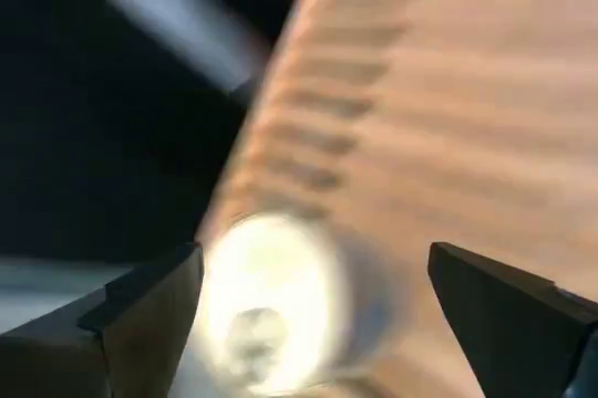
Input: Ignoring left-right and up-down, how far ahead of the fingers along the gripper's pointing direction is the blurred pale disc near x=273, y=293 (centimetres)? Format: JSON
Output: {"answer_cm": 2.7}
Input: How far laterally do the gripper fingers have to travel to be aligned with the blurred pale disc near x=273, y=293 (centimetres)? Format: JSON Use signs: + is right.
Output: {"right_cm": -1.5}
